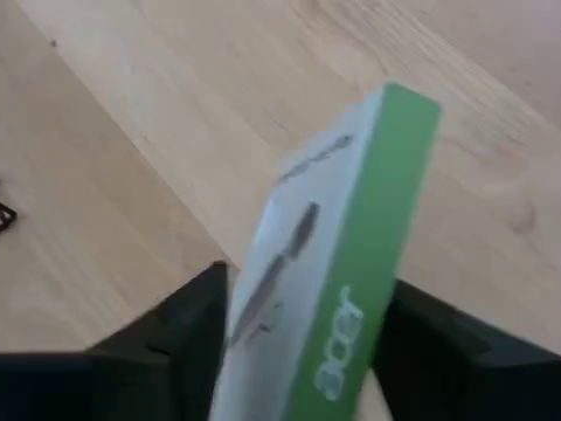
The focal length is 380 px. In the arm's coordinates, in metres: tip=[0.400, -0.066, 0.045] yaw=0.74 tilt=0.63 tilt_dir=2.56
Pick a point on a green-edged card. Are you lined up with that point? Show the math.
Green-edged card: at (312, 292)
Where the gripper would land if lowered vertically: (289, 277)
Gap right in the picture ≈ 0.007 m
Gap up in the picture ≈ -0.005 m
Picture right, in the arm's axes = (cos(yaw), sin(yaw)) = (cos(0.74), sin(0.74)) = (0.738, 0.674)
Picture up, in the arm's axes = (-sin(yaw), cos(yaw)) = (-0.674, 0.738)
Move = gap right * picture right + gap up * picture up = 0.007 * (0.738, 0.674) + (-0.005) * (-0.674, 0.738) = (0.009, 0.001) m
New position = tip + move = (0.400, -0.066) + (0.009, 0.001) = (0.409, -0.065) m
Length of the move = sqrt(0.009^2 + 0.001^2) = 0.009 m
Lined up (within 0.02 m)? 0.009 < 0.02, so yes
